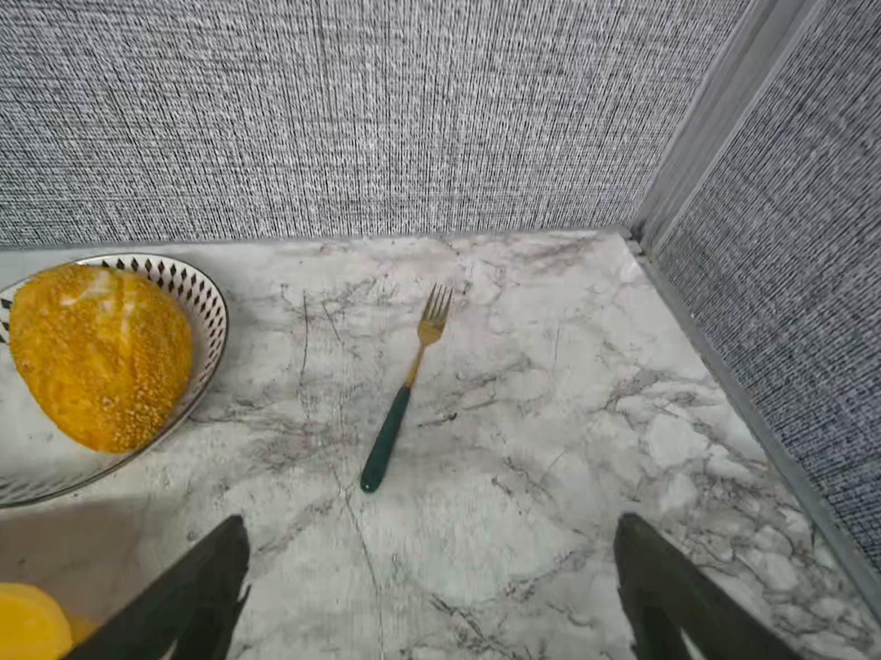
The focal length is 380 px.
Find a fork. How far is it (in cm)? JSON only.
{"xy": [433, 319], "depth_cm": 37.8}
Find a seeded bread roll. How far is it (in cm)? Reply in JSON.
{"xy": [102, 338], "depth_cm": 25.1}
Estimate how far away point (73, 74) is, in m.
0.306
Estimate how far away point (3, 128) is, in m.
0.324
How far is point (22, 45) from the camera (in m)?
0.292
